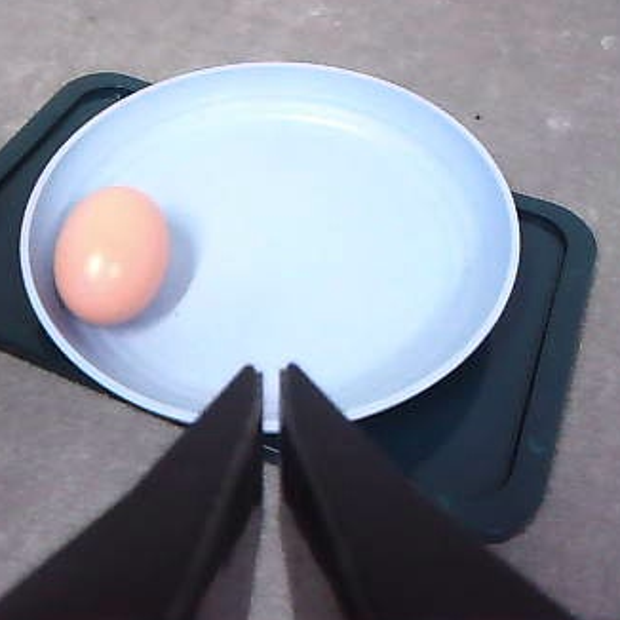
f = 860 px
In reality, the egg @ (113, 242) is 4 cm wide.
